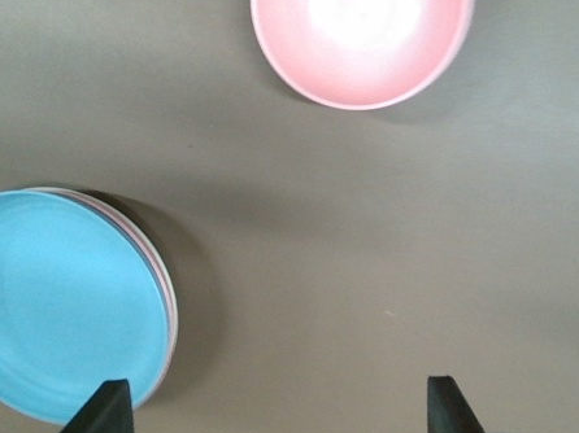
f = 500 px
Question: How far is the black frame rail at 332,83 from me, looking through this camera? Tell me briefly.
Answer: This photo doesn't show any black frame rail.

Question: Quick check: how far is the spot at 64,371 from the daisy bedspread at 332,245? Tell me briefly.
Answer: I don't see any daisy bedspread in this image.

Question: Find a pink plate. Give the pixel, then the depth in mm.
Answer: 172,306, 416mm

